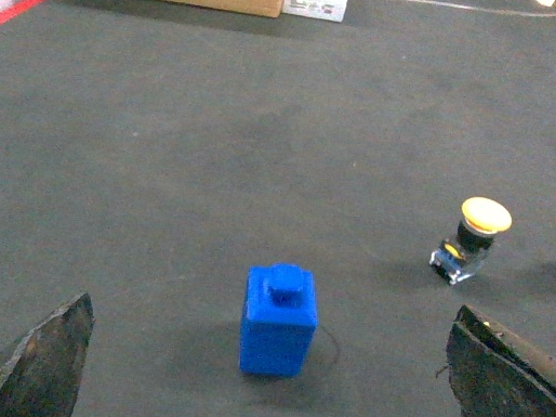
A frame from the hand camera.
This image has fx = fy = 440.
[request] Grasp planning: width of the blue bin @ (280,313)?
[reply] 1.9 in.
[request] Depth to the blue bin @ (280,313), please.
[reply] 11.3 in.
